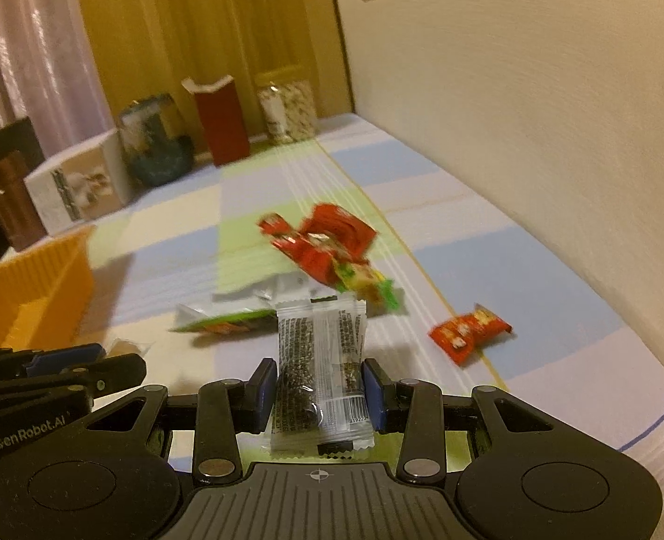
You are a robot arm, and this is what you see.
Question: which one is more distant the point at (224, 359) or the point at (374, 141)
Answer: The point at (374, 141).

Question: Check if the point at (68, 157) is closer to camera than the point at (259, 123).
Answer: Yes.

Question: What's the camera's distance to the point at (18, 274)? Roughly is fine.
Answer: Around 13 inches.

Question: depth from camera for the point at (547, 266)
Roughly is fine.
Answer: Around 10 inches.

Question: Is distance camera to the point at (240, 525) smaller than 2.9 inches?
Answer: Yes.

